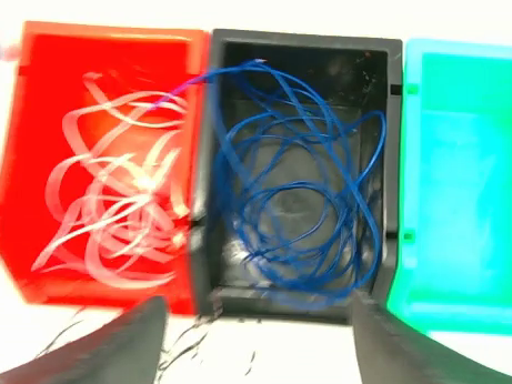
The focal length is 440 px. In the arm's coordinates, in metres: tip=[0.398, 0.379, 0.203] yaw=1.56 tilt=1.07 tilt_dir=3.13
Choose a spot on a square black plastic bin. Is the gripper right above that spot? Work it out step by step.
Square black plastic bin: at (353, 71)
Spot straight below the gripper: (266, 318)
Gap right in the image ≈ 0.057 m
Gap up in the image ≈ 0.155 m
Image right, in the arm's axes = (cos(yaw), sin(yaw)) = (cos(1.56), sin(1.56)) = (0.011, 1.000)
Image up, in the arm's axes = (-sin(yaw), cos(yaw)) = (-1.000, 0.011)
Move = gap right × image right + gap up × image up = 0.057 × (0.011, 1.000) + 0.155 × (-1.000, 0.011) = (-0.154, 0.059) m
Goal = tip + move = (0.398, 0.379) + (-0.154, 0.059) = (0.244, 0.438) m
Distance to move = √((-0.154)² + 0.059²) = 0.165 m
Lined up (within 0.02 m)? 0.165 ≥ 0.02, so no
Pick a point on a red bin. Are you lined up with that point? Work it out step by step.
Red bin: at (89, 226)
Spot straight below the gripper: (266, 318)
Gap right in the image ≈ -0.125 m
Gap up in the image ≈ 0.065 m
Image right, in the arm's axes = (cos(yaw), sin(yaw)) = (cos(1.56), sin(1.56)) = (0.011, 1.000)
Image up, in the arm's axes = (-sin(yaw), cos(yaw)) = (-1.000, 0.011)
Move = gap right × image right + gap up × image up = -0.125 × (0.011, 1.000) + 0.065 × (-1.000, 0.011) = (-0.066, -0.124) m
Goal = tip + move = (0.398, 0.379) + (-0.066, -0.124) = (0.332, 0.255) m
Distance to move = √((-0.066)² + (-0.124)²) = 0.140 m
Lined up (within 0.02 m)? 0.140 ≥ 0.02, so no
